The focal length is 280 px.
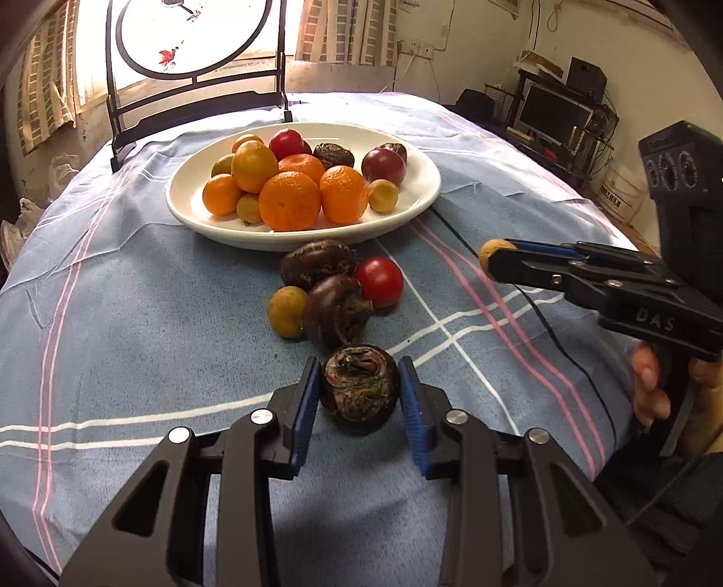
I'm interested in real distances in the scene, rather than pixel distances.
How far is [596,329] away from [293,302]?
0.212 meters

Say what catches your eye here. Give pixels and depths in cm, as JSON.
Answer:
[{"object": "dark fruit", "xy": [360, 389], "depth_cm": 10.3}, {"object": "plate", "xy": [420, 203], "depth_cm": 18.7}]

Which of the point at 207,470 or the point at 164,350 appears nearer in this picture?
the point at 207,470

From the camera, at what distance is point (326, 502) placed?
0.285 ft

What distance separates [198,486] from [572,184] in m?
1.285

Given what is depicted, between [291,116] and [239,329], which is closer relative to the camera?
[239,329]

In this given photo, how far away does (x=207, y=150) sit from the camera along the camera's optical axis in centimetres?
24.6

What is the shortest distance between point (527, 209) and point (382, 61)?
3.434ft

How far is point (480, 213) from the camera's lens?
251 mm

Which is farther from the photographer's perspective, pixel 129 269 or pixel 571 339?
pixel 129 269

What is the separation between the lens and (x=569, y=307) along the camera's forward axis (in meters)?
0.165

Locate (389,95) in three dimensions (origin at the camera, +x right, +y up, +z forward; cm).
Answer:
(9.7, 61.9, 68.8)

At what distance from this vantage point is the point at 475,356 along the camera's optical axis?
14.6cm

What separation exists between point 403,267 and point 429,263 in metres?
0.021

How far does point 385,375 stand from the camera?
108 mm

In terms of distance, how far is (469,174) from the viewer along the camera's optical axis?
0.330 m

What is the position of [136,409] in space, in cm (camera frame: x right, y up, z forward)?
(-12.0, -6.1, 10.5)

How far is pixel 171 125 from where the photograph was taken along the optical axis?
14.29 inches
